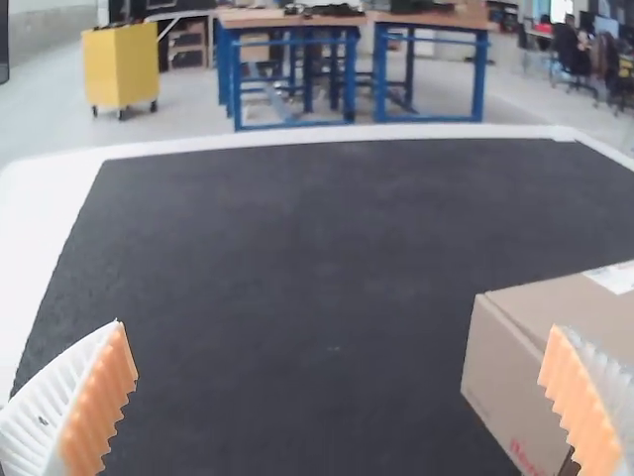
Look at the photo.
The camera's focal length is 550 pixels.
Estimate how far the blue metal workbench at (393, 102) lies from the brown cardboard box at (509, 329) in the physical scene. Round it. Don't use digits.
Four hundred eight centimetres

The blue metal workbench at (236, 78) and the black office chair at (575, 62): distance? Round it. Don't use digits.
Four hundred eighty-one centimetres

